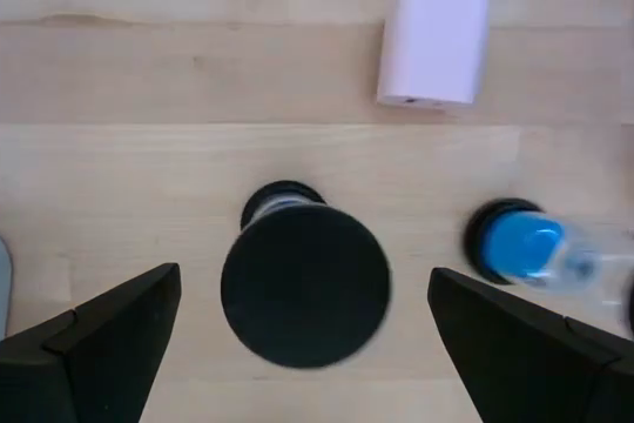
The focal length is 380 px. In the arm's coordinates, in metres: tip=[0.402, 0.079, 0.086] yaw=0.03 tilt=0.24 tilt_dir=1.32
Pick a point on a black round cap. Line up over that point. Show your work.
Black round cap: pixel (304, 293)
Going straight down, the gripper lands at: (302, 281)
Error right in the picture ≈ -0.001 m
Error up in the picture ≈ 0.000 m
Picture right, in the arm's axes = (cos(yaw), sin(yaw)) = (cos(0.03), sin(0.03)) = (1.000, 0.030)
Picture up, in the arm's axes = (-sin(yaw), cos(yaw)) = (-0.030, 1.000)
Move = error right × picture right + error up × picture up = -0.001 × (1.000, 0.030) + 0.000 × (-0.030, 1.000) = (-0.001, 0.000) m
New position = tip + move = (0.402, 0.079) + (-0.001, 0.000) = (0.401, 0.079) m
Distance to move = √((-0.001)² + 0.000²) = 0.001 m
Lined up before moving (within 0.02 m)? 0.001 < 0.02, so yes
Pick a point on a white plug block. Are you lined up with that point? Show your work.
White plug block: pixel (437, 28)
Going straight down, the gripper lands at: (302, 281)
Error right in the picture ≈ 0.067 m
Error up in the picture ≈ 0.092 m
Picture right, in the arm's axes = (cos(yaw), sin(yaw)) = (cos(0.03), sin(0.03)) = (1.000, 0.030)
Picture up, in the arm's axes = (-sin(yaw), cos(yaw)) = (-0.030, 1.000)
Move = error right × picture right + error up × picture up = 0.067 × (1.000, 0.030) + 0.092 × (-0.030, 1.000) = (0.064, 0.094) m
New position = tip + move = (0.402, 0.079) + (0.064, 0.094) = (0.466, 0.173) m
Distance to move = √(0.064² + 0.094²) = 0.114 m
Lined up (within 0.02 m)? 0.114 ≥ 0.02, so no
